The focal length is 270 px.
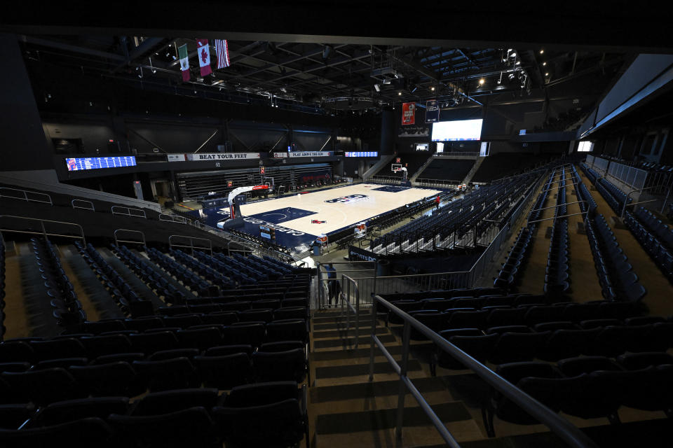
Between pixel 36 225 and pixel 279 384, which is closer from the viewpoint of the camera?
pixel 279 384

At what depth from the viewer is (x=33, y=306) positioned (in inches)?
227

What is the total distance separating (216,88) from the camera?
96.7 feet

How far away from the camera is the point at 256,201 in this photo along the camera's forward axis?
3072 cm

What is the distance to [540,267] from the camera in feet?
23.3

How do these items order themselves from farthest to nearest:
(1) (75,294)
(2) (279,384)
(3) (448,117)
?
1. (3) (448,117)
2. (1) (75,294)
3. (2) (279,384)

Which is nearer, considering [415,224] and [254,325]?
[254,325]

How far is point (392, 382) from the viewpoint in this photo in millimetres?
2957

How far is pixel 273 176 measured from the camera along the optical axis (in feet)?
120

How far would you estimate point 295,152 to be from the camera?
36656mm

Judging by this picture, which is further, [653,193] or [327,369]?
[653,193]

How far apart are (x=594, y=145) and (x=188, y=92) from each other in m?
45.4

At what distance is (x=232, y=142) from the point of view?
109 feet

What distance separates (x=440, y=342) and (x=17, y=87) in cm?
2092

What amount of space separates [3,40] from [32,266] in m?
12.3

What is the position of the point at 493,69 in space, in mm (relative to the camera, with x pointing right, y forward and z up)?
(13952, 23828, 13704)

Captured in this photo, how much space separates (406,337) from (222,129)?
35.1 meters

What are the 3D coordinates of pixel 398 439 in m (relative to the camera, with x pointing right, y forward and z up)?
(0.48, 2.08, -1.67)

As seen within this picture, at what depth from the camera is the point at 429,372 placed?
3.27 meters

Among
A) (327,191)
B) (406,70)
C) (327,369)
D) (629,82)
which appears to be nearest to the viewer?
(327,369)

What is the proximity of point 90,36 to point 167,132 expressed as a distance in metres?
10.5

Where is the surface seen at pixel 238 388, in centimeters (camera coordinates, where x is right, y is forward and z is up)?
(-76, 208, -127)

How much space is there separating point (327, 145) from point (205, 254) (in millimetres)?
37682
